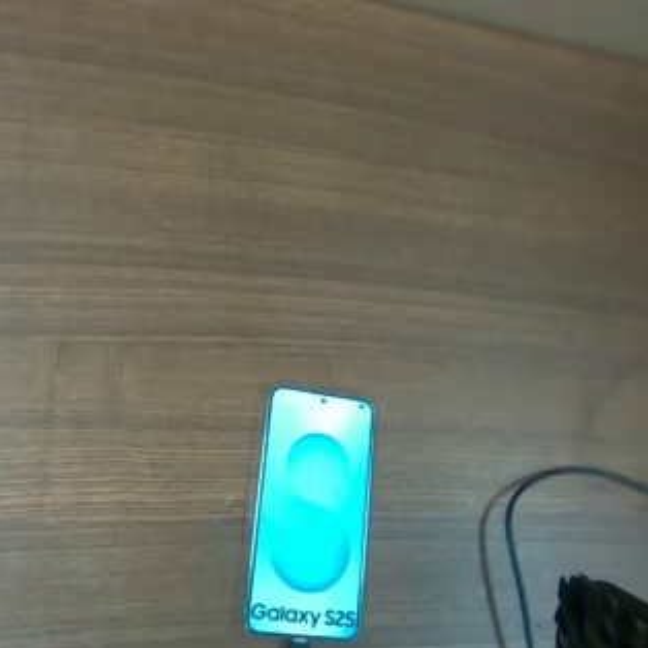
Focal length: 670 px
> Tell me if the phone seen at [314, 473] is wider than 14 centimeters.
no
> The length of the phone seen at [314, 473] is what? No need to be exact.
~0.15 meters
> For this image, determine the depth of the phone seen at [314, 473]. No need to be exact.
~0.41 meters
